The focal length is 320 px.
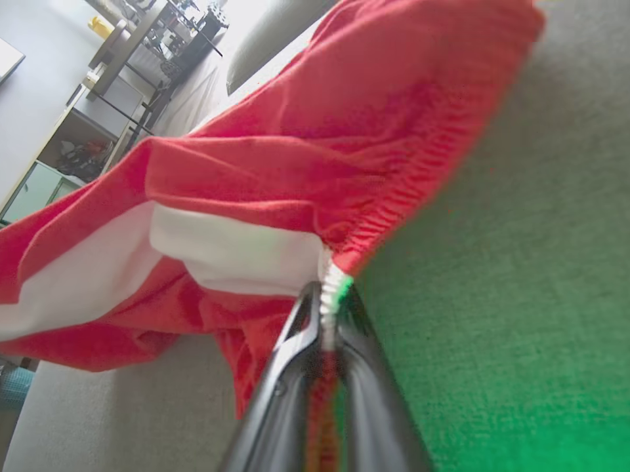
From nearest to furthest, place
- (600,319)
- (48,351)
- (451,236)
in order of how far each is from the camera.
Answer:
(600,319)
(451,236)
(48,351)

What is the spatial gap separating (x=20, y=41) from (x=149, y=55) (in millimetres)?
795

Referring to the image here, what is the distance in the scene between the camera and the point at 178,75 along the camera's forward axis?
2.425 meters

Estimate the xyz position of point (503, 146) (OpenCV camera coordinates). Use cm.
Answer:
(7.0, -3.3, 11.8)

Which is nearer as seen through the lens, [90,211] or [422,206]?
[422,206]

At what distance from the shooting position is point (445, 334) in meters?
0.106

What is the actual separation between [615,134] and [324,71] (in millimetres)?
110

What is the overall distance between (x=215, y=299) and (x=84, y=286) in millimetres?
70

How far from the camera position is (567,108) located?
0.355 feet

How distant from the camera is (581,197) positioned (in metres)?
0.095

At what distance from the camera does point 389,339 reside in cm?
11.8

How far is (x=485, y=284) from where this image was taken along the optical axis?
0.104 meters

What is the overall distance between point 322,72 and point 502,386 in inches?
5.45

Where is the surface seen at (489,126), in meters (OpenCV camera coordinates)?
(0.068, -0.043, 0.124)

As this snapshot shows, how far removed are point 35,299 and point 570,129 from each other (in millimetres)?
245

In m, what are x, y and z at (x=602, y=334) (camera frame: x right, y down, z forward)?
(0.075, 0.026, 0.081)

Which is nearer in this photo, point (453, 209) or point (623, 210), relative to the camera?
point (623, 210)

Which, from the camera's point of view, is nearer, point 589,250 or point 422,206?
point 589,250

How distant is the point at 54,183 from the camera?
1767 millimetres

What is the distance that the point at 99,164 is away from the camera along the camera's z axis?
2.051 metres

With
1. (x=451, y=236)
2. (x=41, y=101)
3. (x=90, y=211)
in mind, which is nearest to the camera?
(x=451, y=236)

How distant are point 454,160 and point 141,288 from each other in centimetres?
15.9

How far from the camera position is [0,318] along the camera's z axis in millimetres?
172
